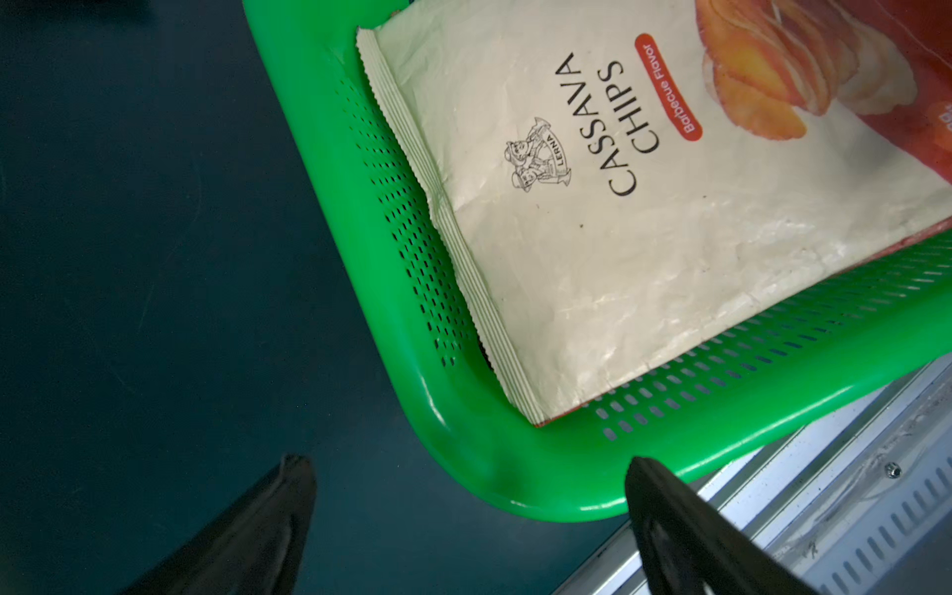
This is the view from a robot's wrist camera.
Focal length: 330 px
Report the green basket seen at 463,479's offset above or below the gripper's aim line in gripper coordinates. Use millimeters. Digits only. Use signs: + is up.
-20
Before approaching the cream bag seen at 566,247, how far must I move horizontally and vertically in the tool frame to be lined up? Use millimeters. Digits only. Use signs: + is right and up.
41, 38
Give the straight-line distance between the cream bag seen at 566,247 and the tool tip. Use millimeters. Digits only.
92
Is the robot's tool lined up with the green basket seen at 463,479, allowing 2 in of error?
yes
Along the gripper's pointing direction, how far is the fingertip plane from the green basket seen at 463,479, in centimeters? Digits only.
1.4
